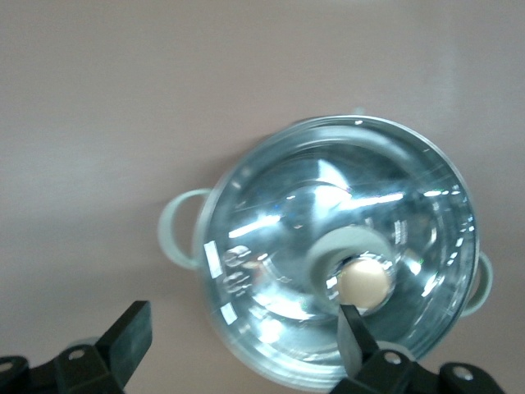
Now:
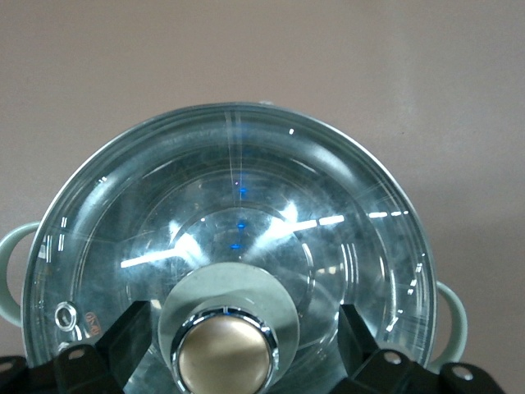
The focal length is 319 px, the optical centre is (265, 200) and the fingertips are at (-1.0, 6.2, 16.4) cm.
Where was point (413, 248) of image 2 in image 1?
[462, 216]
